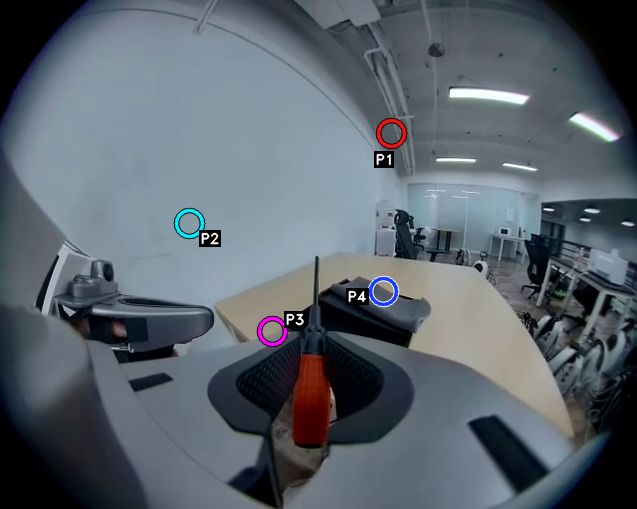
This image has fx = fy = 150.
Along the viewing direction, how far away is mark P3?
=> 37.0 centimeters, roughly.
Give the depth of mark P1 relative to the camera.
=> It's 258.1 centimeters away.
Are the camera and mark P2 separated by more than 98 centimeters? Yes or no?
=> no
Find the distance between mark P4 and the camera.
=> 38.3 centimeters from the camera.
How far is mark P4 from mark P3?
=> 32.0 centimeters or so.
